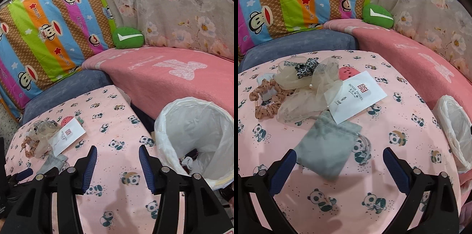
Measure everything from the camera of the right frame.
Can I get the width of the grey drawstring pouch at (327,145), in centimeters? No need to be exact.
About 7 centimeters across.
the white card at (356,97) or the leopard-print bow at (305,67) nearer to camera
The leopard-print bow, I think.
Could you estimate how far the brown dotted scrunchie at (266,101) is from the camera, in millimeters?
It's 207 millimeters away.
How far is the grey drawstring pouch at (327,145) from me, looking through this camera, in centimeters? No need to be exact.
Roughly 16 centimeters from the viewpoint.
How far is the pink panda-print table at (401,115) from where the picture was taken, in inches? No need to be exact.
The pink panda-print table at (401,115) sits about 8 inches away.
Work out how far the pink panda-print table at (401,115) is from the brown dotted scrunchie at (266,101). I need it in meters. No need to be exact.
Around 0.29 meters, point to point.
